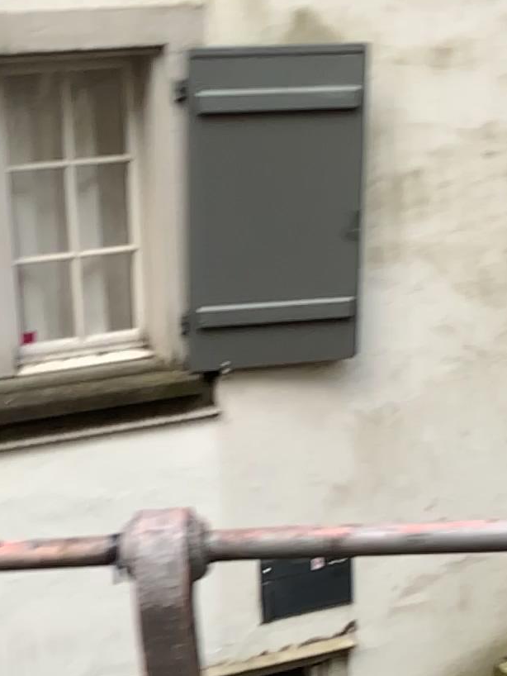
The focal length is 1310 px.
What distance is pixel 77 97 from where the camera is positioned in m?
4.85

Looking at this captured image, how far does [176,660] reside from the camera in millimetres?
1176

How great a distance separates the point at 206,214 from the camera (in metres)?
4.86

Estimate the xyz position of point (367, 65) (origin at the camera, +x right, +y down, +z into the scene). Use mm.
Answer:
(430, -1029, 5052)

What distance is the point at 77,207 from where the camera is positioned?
4.89 metres

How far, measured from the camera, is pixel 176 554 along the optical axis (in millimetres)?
1178

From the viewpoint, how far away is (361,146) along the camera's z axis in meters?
5.06

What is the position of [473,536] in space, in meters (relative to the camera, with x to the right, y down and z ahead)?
(0.20, 0.18, 1.19)

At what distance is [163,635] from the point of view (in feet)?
3.86

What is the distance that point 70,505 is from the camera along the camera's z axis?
4889mm

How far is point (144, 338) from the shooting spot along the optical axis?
4.97m
